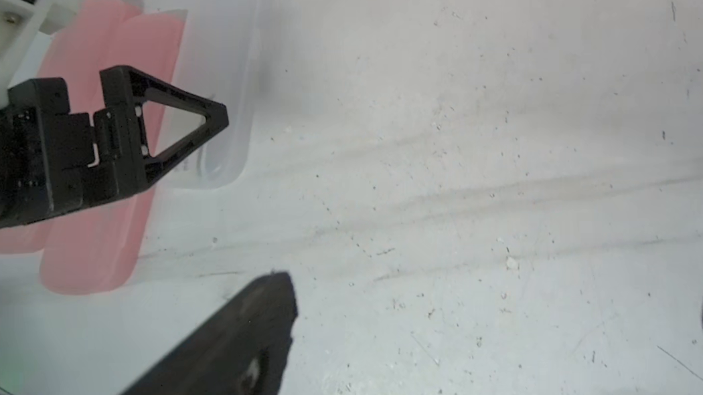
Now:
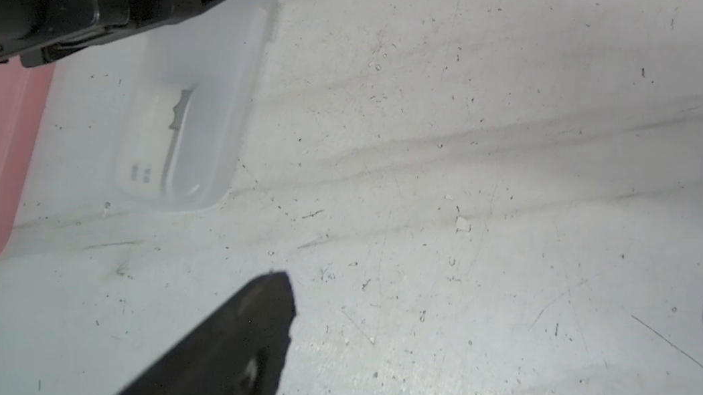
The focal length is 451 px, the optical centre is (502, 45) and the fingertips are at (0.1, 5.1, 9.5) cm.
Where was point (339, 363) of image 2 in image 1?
[410, 381]
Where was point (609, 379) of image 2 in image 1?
out of view
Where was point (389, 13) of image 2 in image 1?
[448, 80]
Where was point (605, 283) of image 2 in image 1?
[634, 317]
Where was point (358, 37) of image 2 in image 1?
[422, 100]
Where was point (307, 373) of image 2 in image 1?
[383, 389]
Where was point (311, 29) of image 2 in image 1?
[382, 93]
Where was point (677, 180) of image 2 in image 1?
[695, 229]
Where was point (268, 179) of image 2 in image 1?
[348, 221]
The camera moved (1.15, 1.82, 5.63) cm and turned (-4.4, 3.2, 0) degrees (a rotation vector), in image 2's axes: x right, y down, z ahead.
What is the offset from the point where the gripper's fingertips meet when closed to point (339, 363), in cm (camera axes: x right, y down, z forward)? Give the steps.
In image 1: (410, 381)
Lens distortion: small
With the camera's turn undone = (410, 381) rotated by (4.4, -3.2, 0) degrees = (389, 334)
Shift in x = 389 - 339 = 50 px
Pixels from centre = 389 - 502 = -113 px
Depth = (focal length · move right - pixels from centre · move ahead) / shift = (451 · 1.15 - (-113) · 5.63) / 50 = (518.65 - (-636.19)) / 50 = 1154.84 / 50 = 23.1 cm
Right of the camera ≈ -8.4 cm
Down from the camera ≈ 15.3 cm
From the fingertips = (right, down, depth) - fingertips = (-8.4, 15.3, 23.1) - (0.1, 5.1, 9.5) = (-8.5, 10.2, 13.6) cm
Between the fingers? no
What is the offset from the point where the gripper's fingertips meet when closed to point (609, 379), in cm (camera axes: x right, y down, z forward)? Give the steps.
In image 1: out of view, so can't triangulate
Depth ≈ 21.8 cm
Right of the camera ≈ 5.2 cm
Down from the camera ≈ 15.1 cm
From the fingertips = (right, down, depth) - fingertips = (5.2, 15.1, 21.8) - (0.1, 5.1, 9.5) = (5.1, 10.0, 12.3) cm
Between the fingers? no
